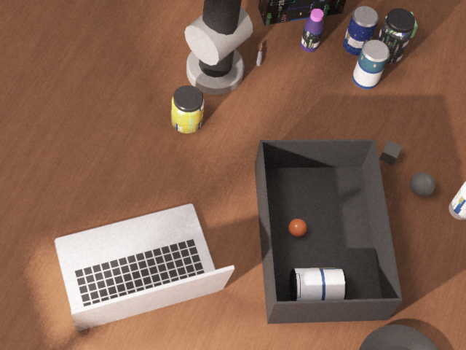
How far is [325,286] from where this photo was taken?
1688 millimetres

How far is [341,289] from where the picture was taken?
1691 mm

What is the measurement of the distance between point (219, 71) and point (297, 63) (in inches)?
8.80

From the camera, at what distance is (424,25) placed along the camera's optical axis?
214.8cm

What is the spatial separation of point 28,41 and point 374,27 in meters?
0.857

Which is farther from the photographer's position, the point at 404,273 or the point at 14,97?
the point at 14,97

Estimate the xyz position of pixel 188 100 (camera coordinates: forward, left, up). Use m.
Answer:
(1.848, 0.102, 0.168)

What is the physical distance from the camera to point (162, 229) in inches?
70.41

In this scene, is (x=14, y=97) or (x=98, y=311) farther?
(x=14, y=97)

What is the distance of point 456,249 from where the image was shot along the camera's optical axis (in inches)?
72.29

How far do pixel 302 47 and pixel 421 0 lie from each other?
38.1cm

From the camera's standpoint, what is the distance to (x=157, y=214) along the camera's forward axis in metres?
1.805

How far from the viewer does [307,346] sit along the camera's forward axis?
5.572 ft

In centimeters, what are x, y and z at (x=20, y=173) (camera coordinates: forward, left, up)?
(184.0, 48.2, 0.4)

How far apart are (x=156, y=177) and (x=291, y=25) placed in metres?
0.568

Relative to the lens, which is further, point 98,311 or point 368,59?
point 368,59

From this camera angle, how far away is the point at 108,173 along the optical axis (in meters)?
1.858
